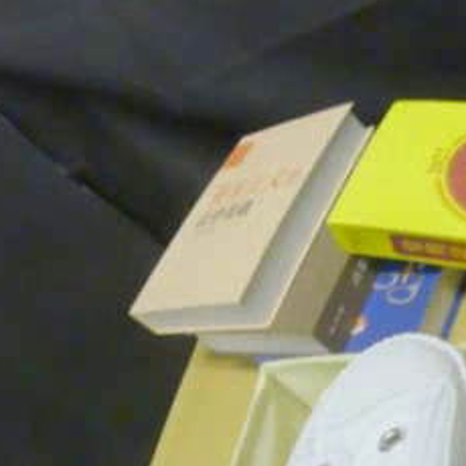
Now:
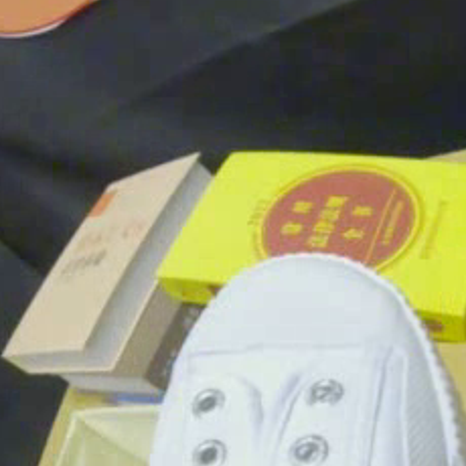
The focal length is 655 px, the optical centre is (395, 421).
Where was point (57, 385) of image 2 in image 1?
[187, 347]
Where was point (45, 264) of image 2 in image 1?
[169, 219]
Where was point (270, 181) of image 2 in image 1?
[445, 130]
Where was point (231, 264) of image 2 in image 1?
[416, 212]
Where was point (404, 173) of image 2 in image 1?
out of view
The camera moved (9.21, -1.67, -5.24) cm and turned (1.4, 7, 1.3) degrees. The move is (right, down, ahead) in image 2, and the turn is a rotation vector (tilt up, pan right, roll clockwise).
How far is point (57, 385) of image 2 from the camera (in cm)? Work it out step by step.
In image 1: (187, 347)
Lens distortion: too large to triangulate
Estimated depth: about 101.0 cm
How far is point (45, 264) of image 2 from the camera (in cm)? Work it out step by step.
In image 1: (169, 219)
Lens distortion: too large to triangulate
Estimated depth: about 94.3 cm
